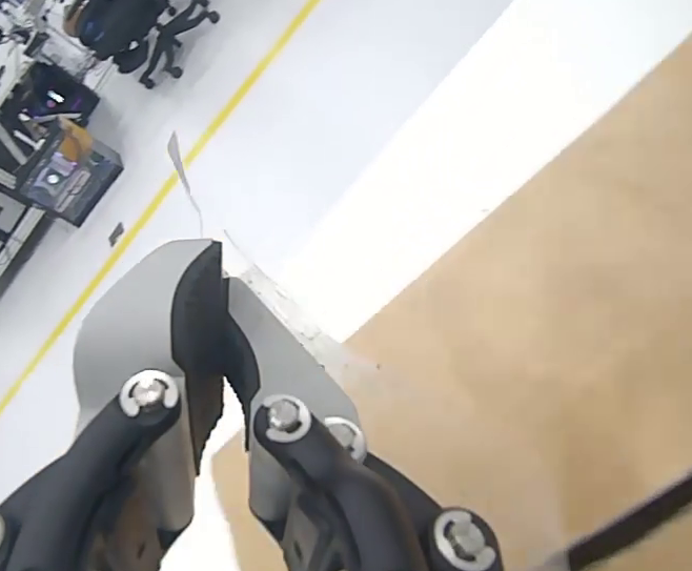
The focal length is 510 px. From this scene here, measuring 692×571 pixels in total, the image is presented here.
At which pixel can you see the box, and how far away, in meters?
(671, 314), 0.178 meters

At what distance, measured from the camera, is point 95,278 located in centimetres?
223.8

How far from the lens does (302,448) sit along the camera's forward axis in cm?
8.6

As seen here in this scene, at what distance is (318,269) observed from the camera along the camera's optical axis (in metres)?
0.526

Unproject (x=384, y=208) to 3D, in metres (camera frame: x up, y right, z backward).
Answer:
(0.074, 0.036, -0.509)

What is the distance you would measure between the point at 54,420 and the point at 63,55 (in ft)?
11.350

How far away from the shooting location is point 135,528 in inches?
3.15

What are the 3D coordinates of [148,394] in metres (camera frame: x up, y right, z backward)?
(-0.020, -0.034, -0.084)

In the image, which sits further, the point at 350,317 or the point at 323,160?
the point at 323,160

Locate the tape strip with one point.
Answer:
[186, 178]

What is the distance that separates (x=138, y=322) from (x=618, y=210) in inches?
6.90

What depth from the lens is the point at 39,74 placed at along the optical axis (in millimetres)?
3276

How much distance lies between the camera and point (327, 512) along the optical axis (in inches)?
3.13

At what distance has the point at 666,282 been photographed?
0.600 ft

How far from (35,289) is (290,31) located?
2.009 meters

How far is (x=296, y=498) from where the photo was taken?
8.6 centimetres

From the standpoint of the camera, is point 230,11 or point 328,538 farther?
point 230,11

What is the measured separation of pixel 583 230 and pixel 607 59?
30.0cm

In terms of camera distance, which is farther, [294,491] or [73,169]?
[73,169]
